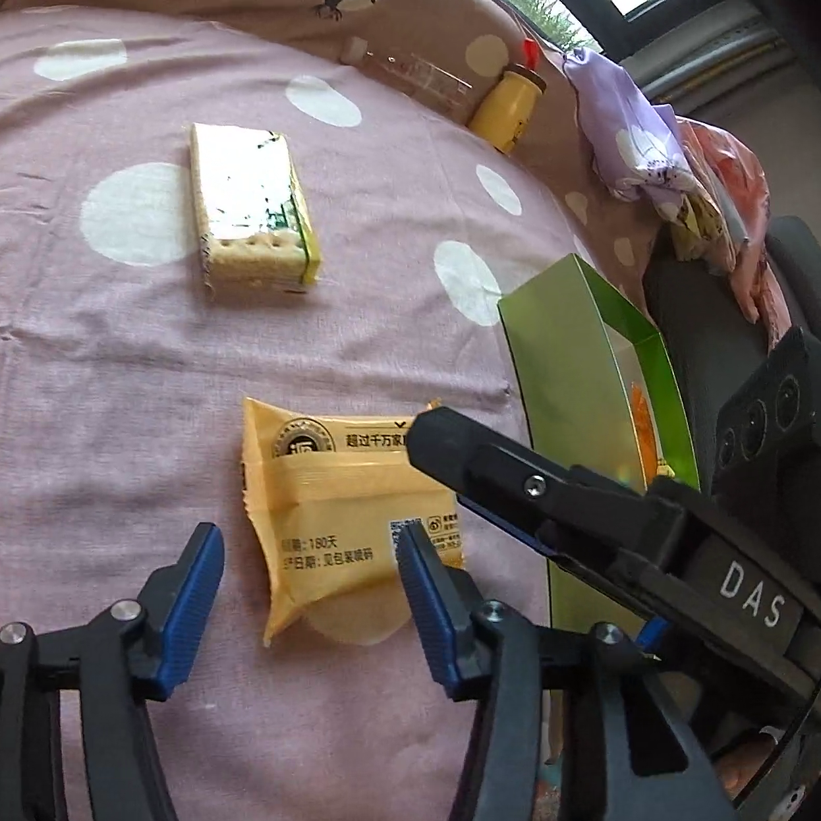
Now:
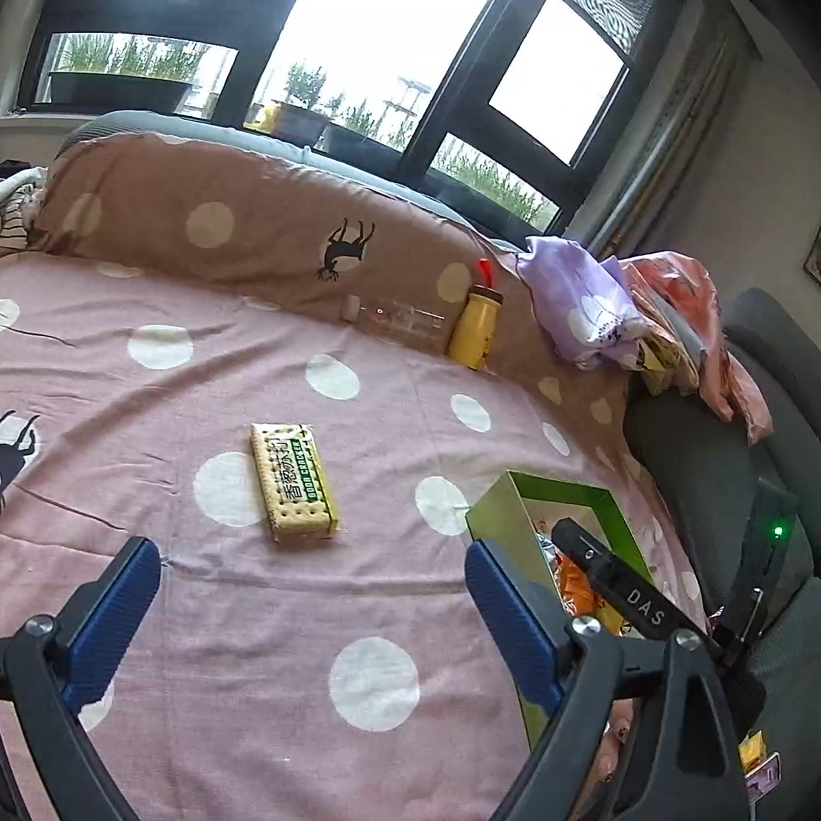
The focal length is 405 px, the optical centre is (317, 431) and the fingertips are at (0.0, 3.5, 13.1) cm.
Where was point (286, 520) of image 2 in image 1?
[230, 252]
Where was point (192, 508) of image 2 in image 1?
[71, 241]
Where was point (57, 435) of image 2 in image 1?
out of view
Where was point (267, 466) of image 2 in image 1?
[210, 179]
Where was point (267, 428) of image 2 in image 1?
[218, 130]
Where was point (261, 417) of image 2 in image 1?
[211, 123]
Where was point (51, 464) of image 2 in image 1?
out of view
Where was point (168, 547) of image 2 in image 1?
[18, 306]
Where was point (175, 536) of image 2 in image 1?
[34, 285]
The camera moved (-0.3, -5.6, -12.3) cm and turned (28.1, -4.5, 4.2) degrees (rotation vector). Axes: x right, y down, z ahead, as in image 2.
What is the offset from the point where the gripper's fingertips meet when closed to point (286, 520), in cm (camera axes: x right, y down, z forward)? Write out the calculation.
Match in image 1: (230, 252)
Lens distortion: too large to triangulate
Depth ≈ 29.2 cm
Right of the camera = (x - centre x) × depth / focal length = (286 - 317) × 29.2 / 405 = -2.2 cm
Down from the camera = (y - centre y) × depth / focal length = (520 - 431) × 29.2 / 405 = 6.4 cm
From the fingertips = (right, down, depth) - fingertips = (-2.2, 6.4, 29.2) - (0.0, 3.5, 13.1) = (-2.2, 2.9, 16.1) cm
If I closed now, would that point be between the fingertips? no
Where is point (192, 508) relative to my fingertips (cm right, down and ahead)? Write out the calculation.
Match in image 1: (71, 241)
Lens distortion: too large to triangulate
Depth ≈ 28.5 cm
Right of the camera ≈ -9.3 cm
Down from the camera ≈ 5.7 cm
From the fingertips = (right, down, depth) - fingertips = (-9.3, 5.7, 28.5) - (0.0, 3.5, 13.1) = (-9.3, 2.2, 15.4) cm
If I closed now, would that point be between the fingertips? no
